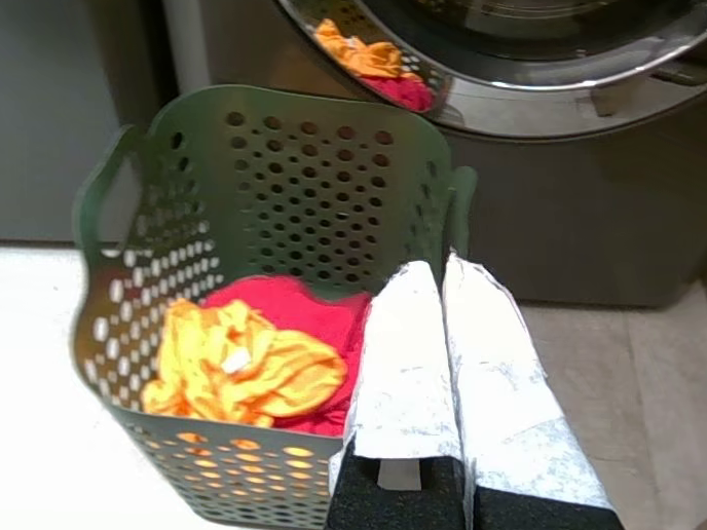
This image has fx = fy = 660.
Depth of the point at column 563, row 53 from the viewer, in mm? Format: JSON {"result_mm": 641}
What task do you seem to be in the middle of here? I seem to be handling laundry, moving clothes between a basket and a front-loading machine.
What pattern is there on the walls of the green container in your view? Rows of round and oval holes
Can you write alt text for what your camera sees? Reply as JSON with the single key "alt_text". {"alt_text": "A robot gripper with white-wrapped fingers over a green basket holding yellow-orange and red cloth, in front of a machine with a round door."}
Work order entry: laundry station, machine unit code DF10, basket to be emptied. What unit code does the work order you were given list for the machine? DF10
